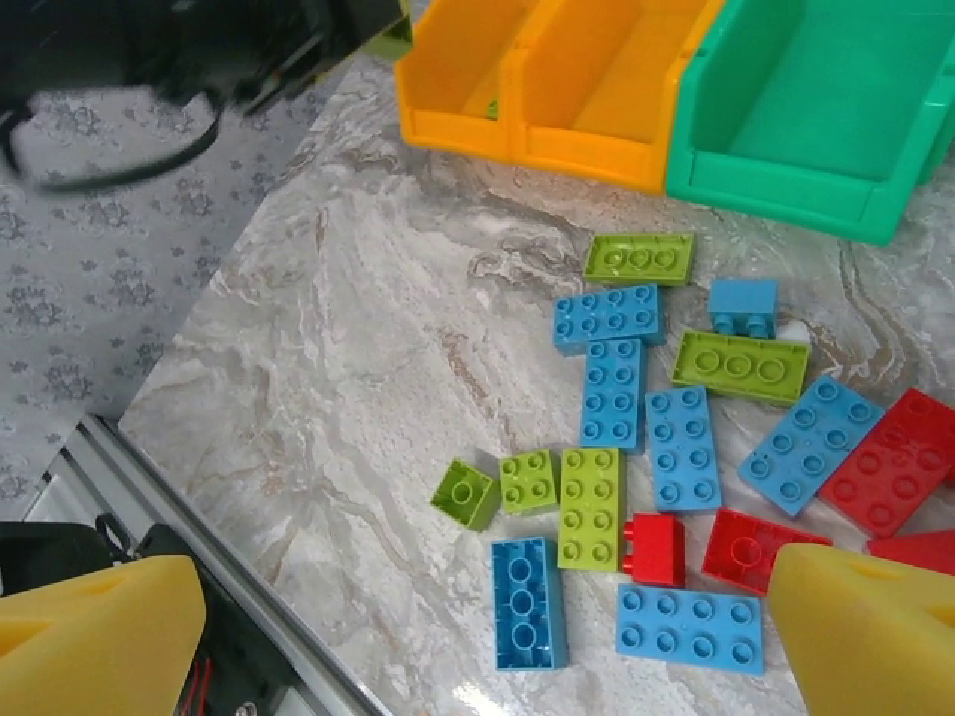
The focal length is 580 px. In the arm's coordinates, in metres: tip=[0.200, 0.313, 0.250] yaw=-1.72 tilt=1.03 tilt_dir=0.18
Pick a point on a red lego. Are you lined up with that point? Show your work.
Red lego: pixel (743, 545)
Going straight down, the gripper lands at: (711, 639)
Error right in the image ~ 0.022 m
Error up in the image ~ 0.038 m
Image right, in the arm's axes = (cos(yaw), sin(yaw)) = (cos(-1.72), sin(-1.72)) = (-0.149, -0.989)
Image up, in the arm's axes = (-sin(yaw), cos(yaw)) = (0.989, -0.149)
Move = error right * image right + error up * image up = 0.022 * (-0.149, -0.989) + 0.038 * (0.989, -0.149) = (0.034, -0.027) m
New position = tip + move = (0.200, 0.313) + (0.034, -0.027) = (0.234, 0.286) m
Length of the move = sqrt(0.034**2 + (-0.027)**2) = 0.043 m
Lined up (within 0.02 m)? 0.043 >= 0.02, so no
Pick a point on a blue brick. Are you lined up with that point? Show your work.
Blue brick: pixel (787, 469)
Going straight down, the gripper lands at: (711, 639)
Error right in the image ~ 0.048 m
Error up in the image ~ 0.070 m
Image right, in the arm's axes = (cos(yaw), sin(yaw)) = (cos(-1.72), sin(-1.72)) = (-0.149, -0.989)
Image up, in the arm's axes = (-sin(yaw), cos(yaw)) = (0.989, -0.149)
Move = error right * image right + error up * image up = 0.048 * (-0.149, -0.989) + 0.070 * (0.989, -0.149) = (0.062, -0.058) m
New position = tip + move = (0.200, 0.313) + (0.062, -0.058) = (0.262, 0.255) m
Length of the move = sqrt(0.062**2 + (-0.058)**2) = 0.085 m
Lined up (within 0.02 m)? 0.085 >= 0.02, so no
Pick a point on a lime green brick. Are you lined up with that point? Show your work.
Lime green brick: pixel (727, 364)
Going straight down, the gripper lands at: (711, 639)
Error right in the image ~ 0.033 m
Error up in the image ~ 0.131 m
Image right, in the arm's axes = (cos(yaw), sin(yaw)) = (cos(-1.72), sin(-1.72)) = (-0.149, -0.989)
Image up, in the arm's axes = (-sin(yaw), cos(yaw)) = (0.989, -0.149)
Move = error right * image right + error up * image up = 0.033 * (-0.149, -0.989) + 0.131 * (0.989, -0.149) = (0.125, -0.052) m
New position = tip + move = (0.200, 0.313) + (0.125, -0.052) = (0.325, 0.261) m
Length of the move = sqrt(0.125**2 + (-0.052)**2) = 0.135 m
Lined up (within 0.02 m)? 0.135 >= 0.02, so no
